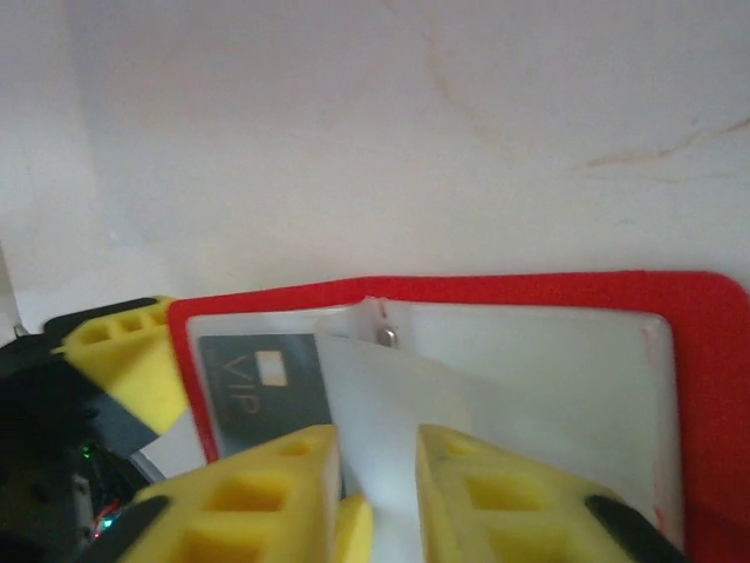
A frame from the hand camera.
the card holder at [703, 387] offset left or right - 58 millimeters to the right.
